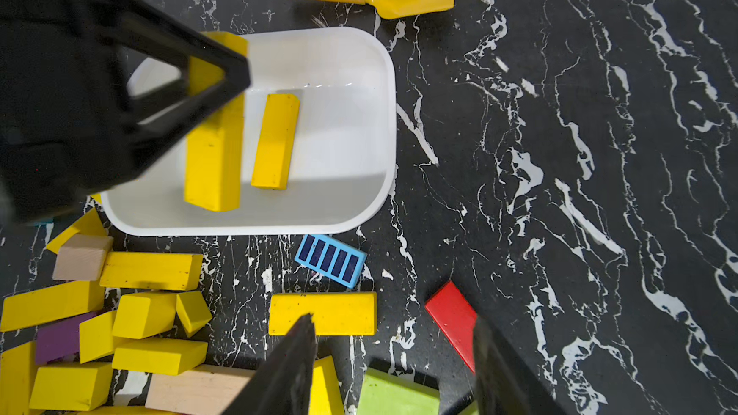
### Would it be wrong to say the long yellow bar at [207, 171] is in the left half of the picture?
no

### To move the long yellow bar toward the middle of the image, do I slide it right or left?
right

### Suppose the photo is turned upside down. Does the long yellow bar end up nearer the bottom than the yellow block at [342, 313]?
yes

